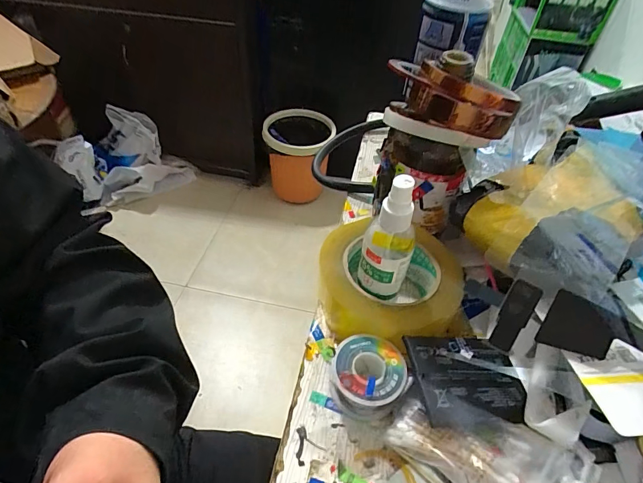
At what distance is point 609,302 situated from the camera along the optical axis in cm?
24.7

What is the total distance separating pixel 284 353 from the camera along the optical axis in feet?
3.663

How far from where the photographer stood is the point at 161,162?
4.898 ft

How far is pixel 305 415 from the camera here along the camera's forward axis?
28.3cm

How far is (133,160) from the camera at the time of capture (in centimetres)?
153.4

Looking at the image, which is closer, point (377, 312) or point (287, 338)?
point (377, 312)

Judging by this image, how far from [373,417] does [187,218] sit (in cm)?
136.5

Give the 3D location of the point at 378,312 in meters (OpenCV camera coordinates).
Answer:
(0.044, 0.055, 0.298)

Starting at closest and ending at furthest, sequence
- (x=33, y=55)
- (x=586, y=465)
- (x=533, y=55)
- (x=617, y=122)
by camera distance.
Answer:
(x=586, y=465) → (x=617, y=122) → (x=33, y=55) → (x=533, y=55)

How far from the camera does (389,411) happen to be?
0.943 feet

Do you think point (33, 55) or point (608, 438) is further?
point (33, 55)

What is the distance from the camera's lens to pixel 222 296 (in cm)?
125.3

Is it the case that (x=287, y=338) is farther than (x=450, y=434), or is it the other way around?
(x=287, y=338)

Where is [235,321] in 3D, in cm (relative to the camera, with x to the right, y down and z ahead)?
(-26.8, 24.8, 119.4)

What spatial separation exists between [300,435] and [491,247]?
19.3cm

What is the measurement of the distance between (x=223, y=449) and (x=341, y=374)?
283 mm

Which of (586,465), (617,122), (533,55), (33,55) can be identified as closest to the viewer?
(586,465)

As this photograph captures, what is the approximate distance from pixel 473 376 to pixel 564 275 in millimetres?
94

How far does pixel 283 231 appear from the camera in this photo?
4.944ft

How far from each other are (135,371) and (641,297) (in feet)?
1.139

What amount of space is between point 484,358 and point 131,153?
5.116 feet

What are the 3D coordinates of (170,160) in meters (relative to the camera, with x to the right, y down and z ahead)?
(-0.601, -0.320, 1.529)

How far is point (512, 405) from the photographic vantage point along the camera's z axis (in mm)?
268
